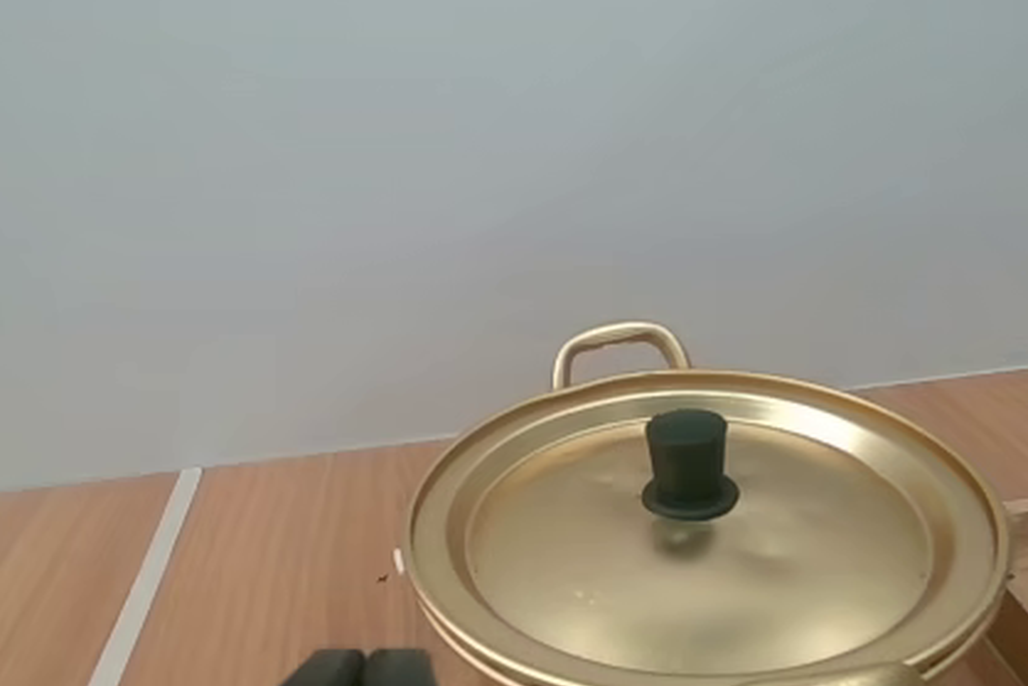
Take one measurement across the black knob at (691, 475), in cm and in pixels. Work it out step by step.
Real size ≈ 3.2 cm
Endpoints: (691, 409), (691, 520)
Apparent size = 520 - 409 = 111 px
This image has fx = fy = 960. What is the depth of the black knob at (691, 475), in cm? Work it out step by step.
Depth = focal length · real size / apparent size = 960 · 3.2 / 111 = 27.7 cm
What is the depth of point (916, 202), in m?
0.44
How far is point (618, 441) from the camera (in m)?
0.34
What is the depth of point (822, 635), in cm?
23.5
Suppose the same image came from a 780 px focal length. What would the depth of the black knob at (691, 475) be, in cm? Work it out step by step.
Depth = focal length · real size / apparent size = 780 · 3.2 / 111 = 22.5 cm
